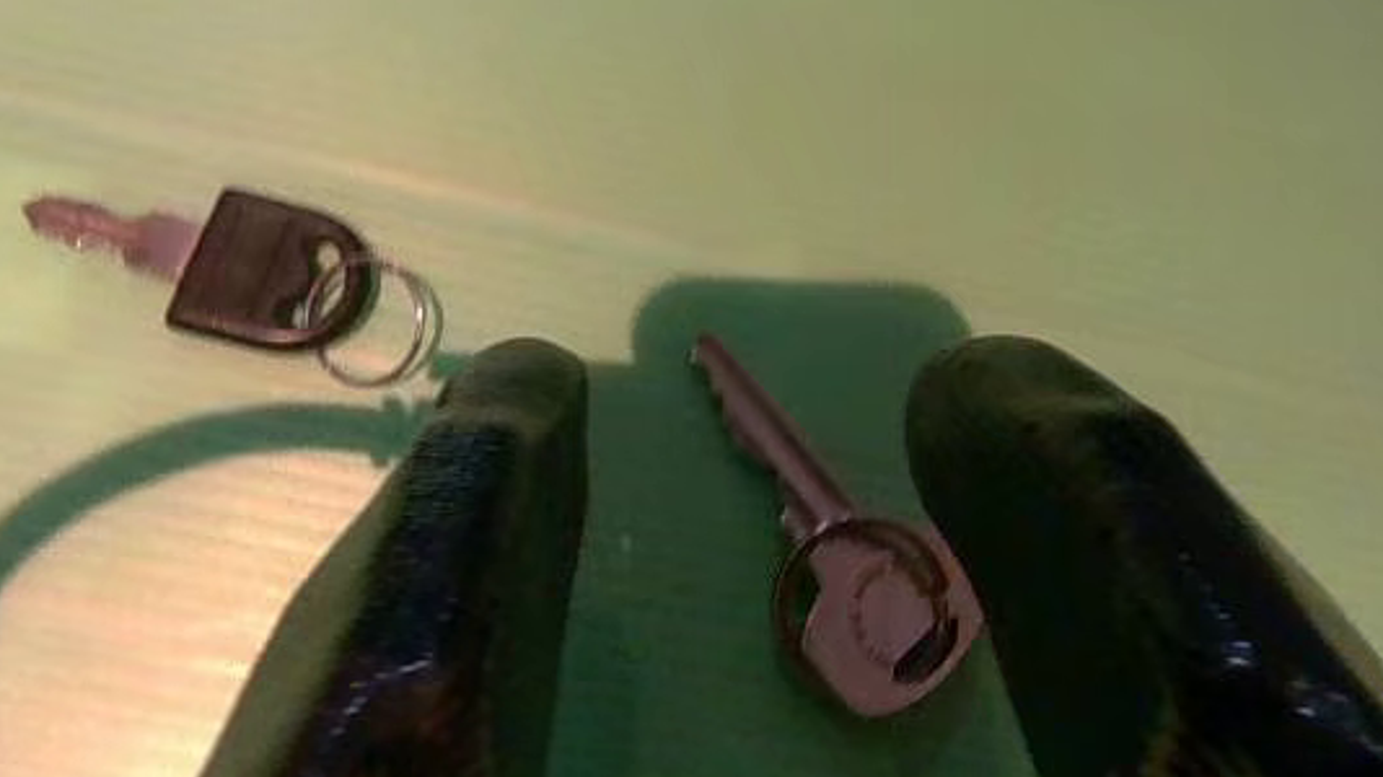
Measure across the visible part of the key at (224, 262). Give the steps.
Real size ~ 4.5 cm
Endpoints: (27, 217), (373, 297)
Size in pixels = sqrt((373 - 27)**2 + (297 - 217)**2) = 355 px
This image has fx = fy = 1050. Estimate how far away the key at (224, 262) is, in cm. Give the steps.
Distance from the camera = focal length * real size / size in pixels = 1050 * 4.5 / 355 = 13.3 cm
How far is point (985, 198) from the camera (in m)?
0.158
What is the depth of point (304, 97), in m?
0.147
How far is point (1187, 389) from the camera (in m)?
0.153
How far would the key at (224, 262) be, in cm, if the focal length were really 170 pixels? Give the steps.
Distance from the camera = focal length * real size / size in pixels = 170 * 4.5 / 355 = 2.2 cm
